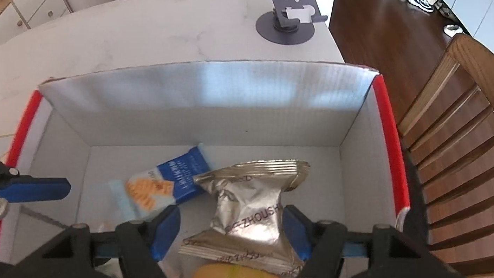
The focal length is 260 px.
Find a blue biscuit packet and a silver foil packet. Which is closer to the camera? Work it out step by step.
Blue biscuit packet: at (164, 180), depth ≈ 20.4 cm
Silver foil packet: at (252, 208), depth ≈ 17.4 cm
Depths: 17.4 < 20.4
Answer: silver foil packet
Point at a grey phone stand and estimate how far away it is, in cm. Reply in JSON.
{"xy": [289, 8], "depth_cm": 25.3}
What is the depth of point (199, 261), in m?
0.19
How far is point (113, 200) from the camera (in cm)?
19.1
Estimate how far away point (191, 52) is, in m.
0.31
